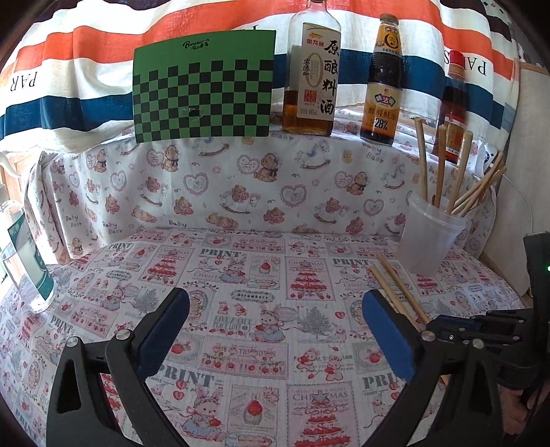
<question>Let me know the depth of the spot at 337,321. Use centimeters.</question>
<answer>19.1</answer>
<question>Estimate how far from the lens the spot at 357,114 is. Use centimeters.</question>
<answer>33.4</answer>
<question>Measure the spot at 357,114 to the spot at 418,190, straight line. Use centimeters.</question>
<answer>18.0</answer>
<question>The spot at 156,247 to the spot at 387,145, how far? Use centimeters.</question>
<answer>38.6</answer>
